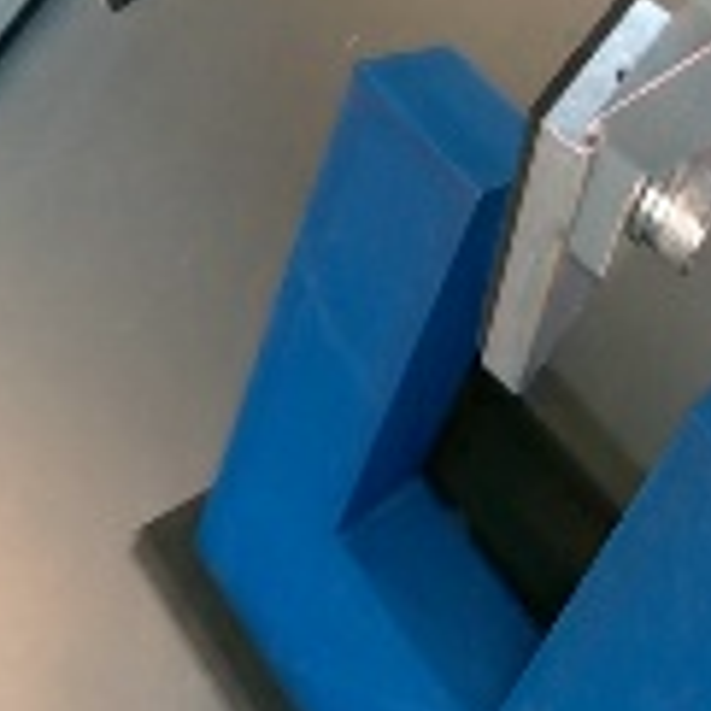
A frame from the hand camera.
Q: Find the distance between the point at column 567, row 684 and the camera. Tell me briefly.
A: It's 15.7 cm away.
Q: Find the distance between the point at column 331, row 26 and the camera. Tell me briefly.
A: It's 27.2 cm away.
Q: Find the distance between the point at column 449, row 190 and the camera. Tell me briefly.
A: It's 15.3 cm away.
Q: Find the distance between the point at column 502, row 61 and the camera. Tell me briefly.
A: It's 25.7 cm away.
